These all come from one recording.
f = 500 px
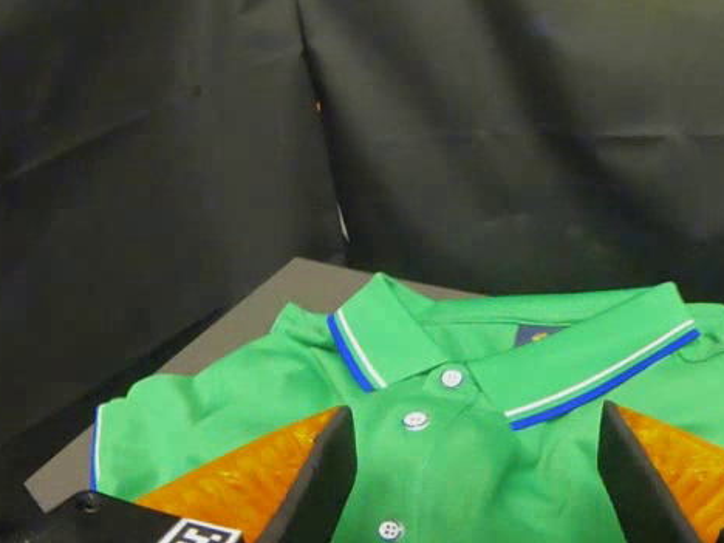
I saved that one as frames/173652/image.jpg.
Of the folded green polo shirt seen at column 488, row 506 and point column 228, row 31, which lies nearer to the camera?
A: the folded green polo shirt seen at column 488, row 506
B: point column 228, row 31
A
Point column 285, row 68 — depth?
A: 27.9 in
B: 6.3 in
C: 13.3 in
A
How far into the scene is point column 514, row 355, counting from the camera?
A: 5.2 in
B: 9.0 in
B
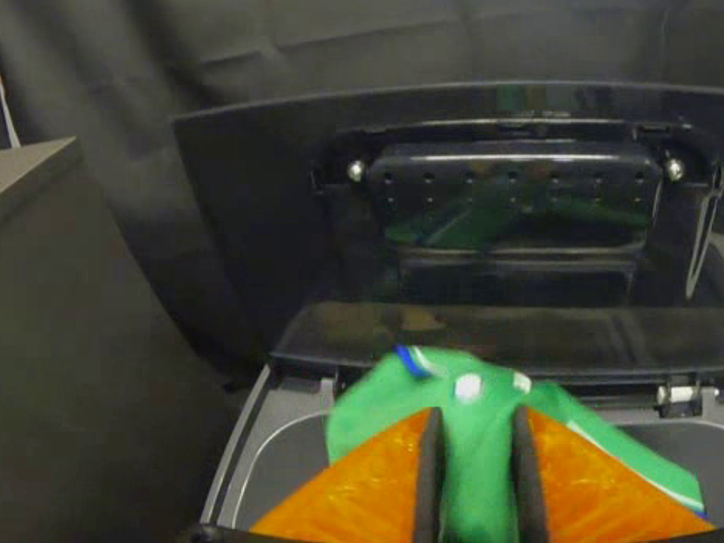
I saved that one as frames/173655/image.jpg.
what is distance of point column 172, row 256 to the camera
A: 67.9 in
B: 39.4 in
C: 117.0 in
B
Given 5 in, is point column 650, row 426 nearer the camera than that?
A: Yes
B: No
B
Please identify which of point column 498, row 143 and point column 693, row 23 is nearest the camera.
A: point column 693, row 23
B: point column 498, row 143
B
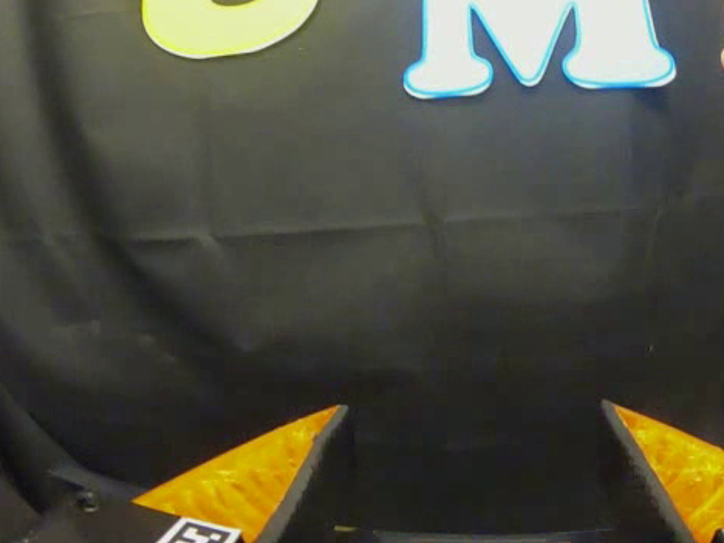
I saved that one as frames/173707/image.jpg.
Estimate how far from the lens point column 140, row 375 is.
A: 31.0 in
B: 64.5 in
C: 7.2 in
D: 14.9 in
A
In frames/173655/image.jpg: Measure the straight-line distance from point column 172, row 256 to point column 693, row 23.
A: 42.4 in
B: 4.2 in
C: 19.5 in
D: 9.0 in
A
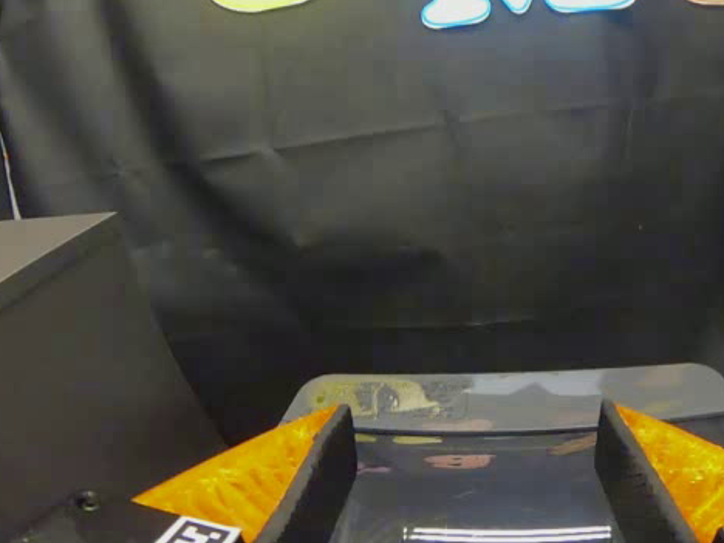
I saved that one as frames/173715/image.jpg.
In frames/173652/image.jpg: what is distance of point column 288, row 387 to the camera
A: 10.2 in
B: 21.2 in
A
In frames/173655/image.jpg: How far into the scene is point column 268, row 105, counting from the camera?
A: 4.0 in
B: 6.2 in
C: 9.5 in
C
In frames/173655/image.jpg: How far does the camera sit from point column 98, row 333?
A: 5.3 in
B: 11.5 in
B
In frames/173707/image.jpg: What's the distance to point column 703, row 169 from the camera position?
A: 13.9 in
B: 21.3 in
B
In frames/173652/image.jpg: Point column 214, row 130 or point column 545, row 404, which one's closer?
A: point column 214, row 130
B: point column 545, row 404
B
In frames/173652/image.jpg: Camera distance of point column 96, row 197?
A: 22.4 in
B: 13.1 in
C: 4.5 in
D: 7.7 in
A
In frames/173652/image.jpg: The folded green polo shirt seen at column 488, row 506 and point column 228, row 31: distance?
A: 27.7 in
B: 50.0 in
A
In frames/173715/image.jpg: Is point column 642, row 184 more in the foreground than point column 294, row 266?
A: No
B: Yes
B
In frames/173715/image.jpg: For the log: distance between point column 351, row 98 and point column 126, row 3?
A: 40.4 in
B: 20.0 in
B
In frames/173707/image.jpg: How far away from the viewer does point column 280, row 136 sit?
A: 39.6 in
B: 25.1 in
B
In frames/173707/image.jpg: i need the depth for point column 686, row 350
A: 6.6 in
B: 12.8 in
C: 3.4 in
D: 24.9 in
D
